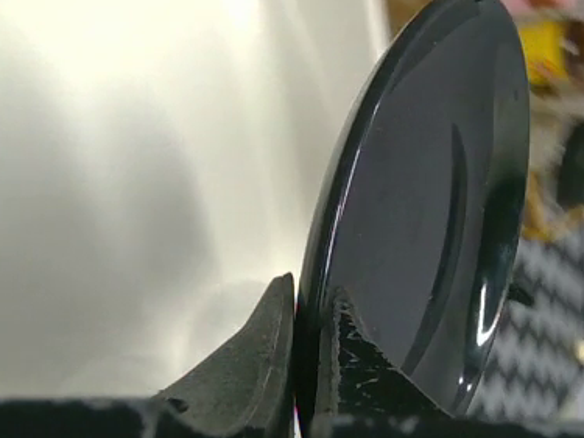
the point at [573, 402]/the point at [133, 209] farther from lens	point at [573, 402]
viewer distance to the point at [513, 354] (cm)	62.4
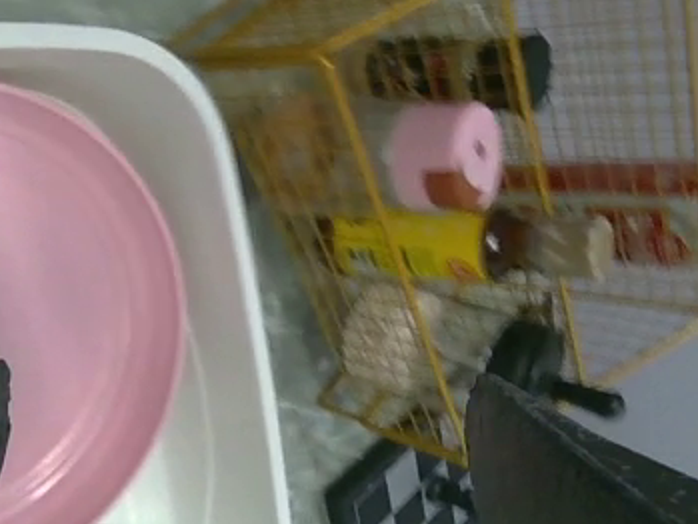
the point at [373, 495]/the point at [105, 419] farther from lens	point at [373, 495]
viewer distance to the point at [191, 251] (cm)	35.1
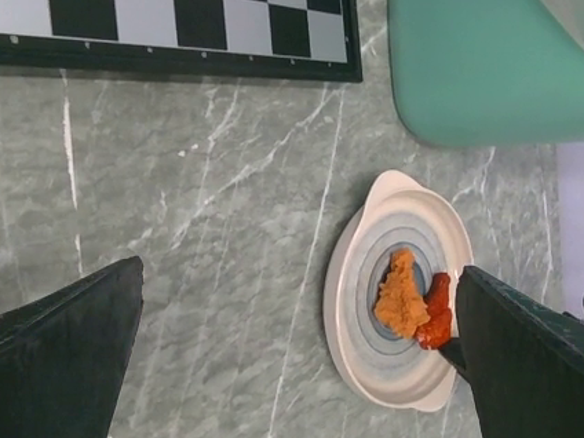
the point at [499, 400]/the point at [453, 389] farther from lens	point at [453, 389]
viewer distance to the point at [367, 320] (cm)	45.7
